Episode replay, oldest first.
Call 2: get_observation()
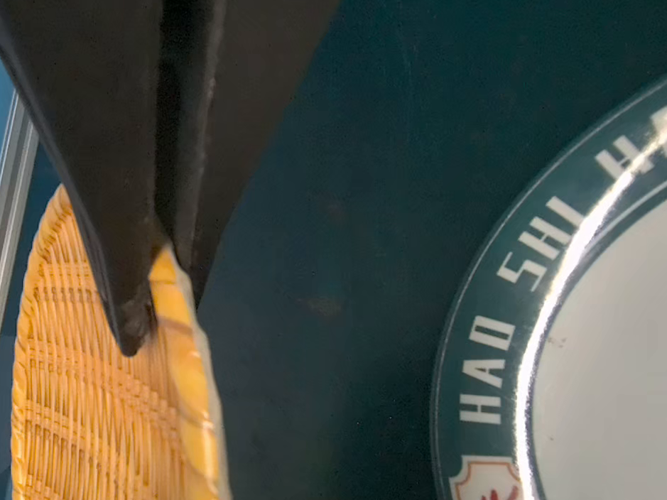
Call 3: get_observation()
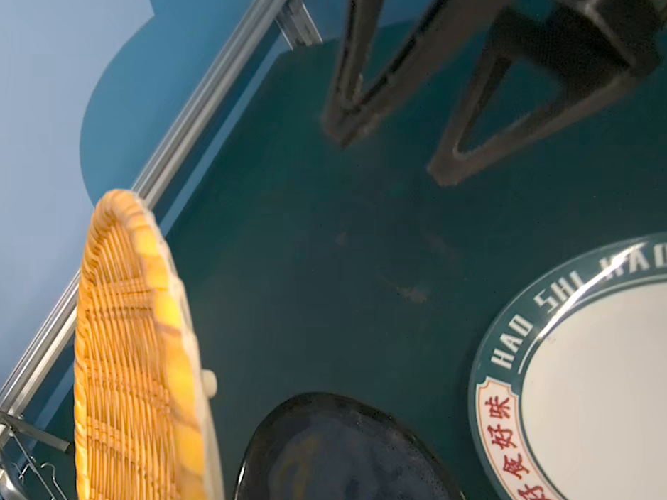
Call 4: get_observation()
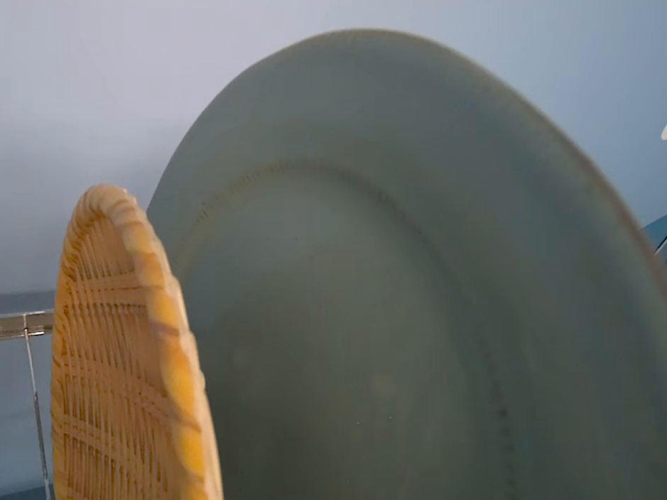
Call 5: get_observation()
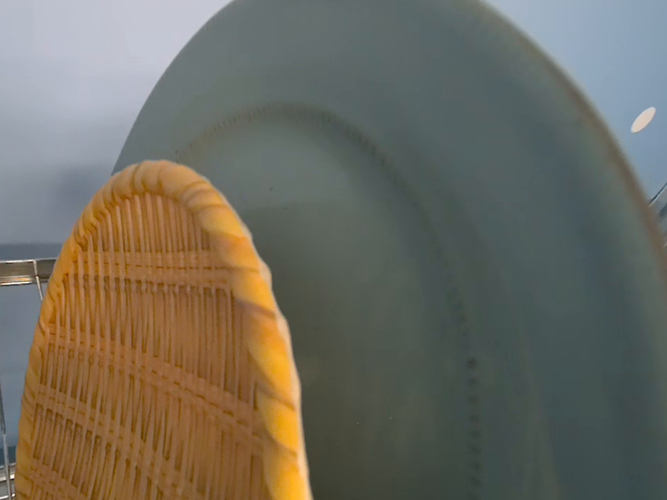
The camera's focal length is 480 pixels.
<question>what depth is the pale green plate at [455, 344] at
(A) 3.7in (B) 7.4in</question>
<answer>(A)</answer>
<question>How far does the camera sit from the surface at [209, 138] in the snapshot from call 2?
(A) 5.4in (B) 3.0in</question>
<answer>(B)</answer>
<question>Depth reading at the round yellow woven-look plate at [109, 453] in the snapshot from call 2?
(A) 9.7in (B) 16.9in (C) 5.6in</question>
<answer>(C)</answer>
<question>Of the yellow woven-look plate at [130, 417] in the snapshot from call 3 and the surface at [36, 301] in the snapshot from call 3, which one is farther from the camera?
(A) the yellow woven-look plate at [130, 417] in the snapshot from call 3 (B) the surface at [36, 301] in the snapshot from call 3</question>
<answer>(B)</answer>
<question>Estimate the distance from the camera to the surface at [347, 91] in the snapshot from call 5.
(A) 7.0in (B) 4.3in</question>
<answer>(B)</answer>
